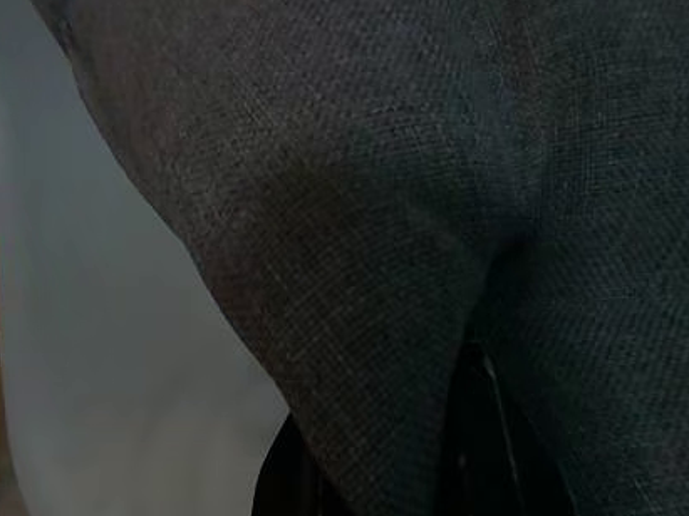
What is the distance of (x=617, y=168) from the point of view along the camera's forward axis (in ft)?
0.336

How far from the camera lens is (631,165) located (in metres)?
0.102

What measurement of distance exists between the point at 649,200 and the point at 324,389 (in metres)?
0.060

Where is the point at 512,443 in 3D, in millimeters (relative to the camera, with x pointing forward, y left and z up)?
(72, -18, -20)

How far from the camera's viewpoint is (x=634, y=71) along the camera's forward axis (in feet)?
0.348

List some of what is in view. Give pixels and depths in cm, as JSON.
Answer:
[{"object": "pillow", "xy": [508, 159], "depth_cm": 9.7}]

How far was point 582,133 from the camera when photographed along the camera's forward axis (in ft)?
0.340

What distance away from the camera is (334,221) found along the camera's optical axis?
0.267ft

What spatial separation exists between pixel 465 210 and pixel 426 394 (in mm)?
27

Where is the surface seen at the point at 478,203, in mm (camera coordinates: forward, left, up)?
(91, -18, 7)

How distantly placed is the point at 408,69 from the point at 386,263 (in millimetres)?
30

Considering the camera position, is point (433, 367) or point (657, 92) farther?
point (657, 92)

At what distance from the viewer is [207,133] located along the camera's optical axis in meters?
0.093

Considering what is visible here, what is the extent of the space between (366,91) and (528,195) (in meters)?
0.029

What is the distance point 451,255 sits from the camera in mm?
86

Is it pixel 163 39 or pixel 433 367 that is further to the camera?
pixel 163 39

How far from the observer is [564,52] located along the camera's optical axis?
0.107 meters
